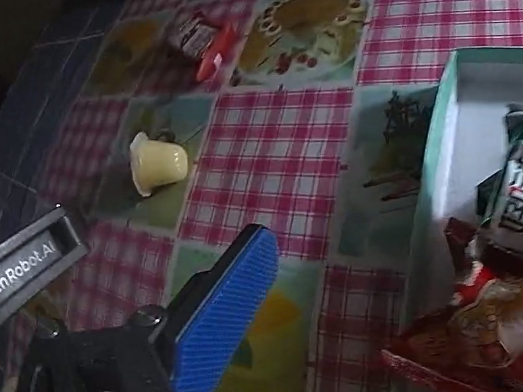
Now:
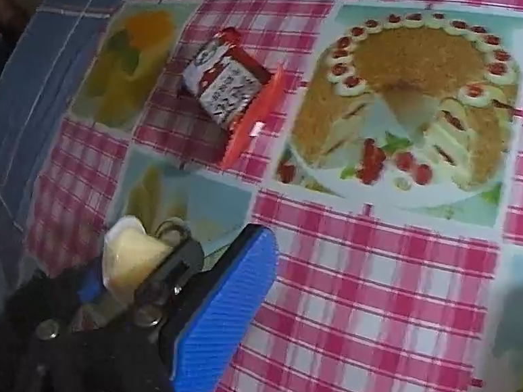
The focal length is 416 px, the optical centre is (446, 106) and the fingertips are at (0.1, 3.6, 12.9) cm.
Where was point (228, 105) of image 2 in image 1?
[200, 46]
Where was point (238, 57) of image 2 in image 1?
[205, 22]
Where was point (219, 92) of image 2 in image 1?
[194, 42]
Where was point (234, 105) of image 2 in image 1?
[203, 45]
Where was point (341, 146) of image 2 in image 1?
[267, 60]
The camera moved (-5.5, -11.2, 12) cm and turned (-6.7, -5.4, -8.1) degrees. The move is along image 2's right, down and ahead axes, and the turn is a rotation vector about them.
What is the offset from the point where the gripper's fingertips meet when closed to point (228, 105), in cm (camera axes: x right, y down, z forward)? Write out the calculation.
Match in image 1: (200, 46)
Lens distortion: too large to triangulate
Estimated depth ≈ 19.2 cm
Right of the camera ≈ -11.1 cm
Down from the camera ≈ 0.0 cm
From the fingertips = (right, down, depth) - fingertips = (-11.1, 0.0, 19.2) - (0.1, 3.6, 12.9) = (-11.2, -3.6, 6.3) cm
Between the fingers? no
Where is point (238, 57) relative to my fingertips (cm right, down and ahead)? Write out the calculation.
Match in image 1: (205, 22)
Lens distortion: too large to triangulate
Estimated depth ≈ 20.6 cm
Right of the camera ≈ -11.3 cm
Down from the camera ≈ -2.6 cm
From the fingertips = (right, down, depth) - fingertips = (-11.3, -2.6, 20.6) - (0.1, 3.6, 12.9) = (-11.4, -6.2, 7.7) cm
Between the fingers? no
